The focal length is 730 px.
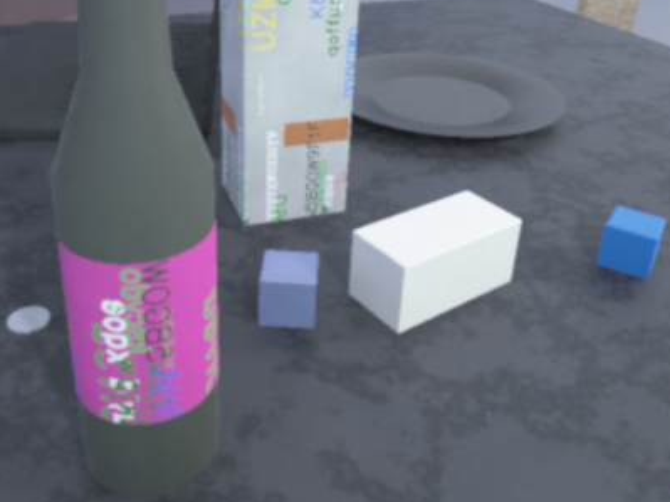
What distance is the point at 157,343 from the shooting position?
280mm

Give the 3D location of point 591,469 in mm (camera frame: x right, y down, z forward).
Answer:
(116, 97, 348)

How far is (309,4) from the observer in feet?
1.45

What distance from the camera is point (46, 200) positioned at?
1.722ft

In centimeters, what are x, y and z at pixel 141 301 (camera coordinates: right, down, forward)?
(-7.0, 1.8, 26.8)

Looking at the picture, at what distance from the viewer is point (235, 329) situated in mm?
415

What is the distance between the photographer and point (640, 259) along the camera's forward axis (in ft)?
1.56

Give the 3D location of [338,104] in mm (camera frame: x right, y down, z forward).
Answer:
(2, -99, 486)

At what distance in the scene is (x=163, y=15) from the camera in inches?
9.35

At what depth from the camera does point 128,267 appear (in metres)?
0.26

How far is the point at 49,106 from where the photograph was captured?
2.114 ft

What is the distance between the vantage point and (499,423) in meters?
0.37
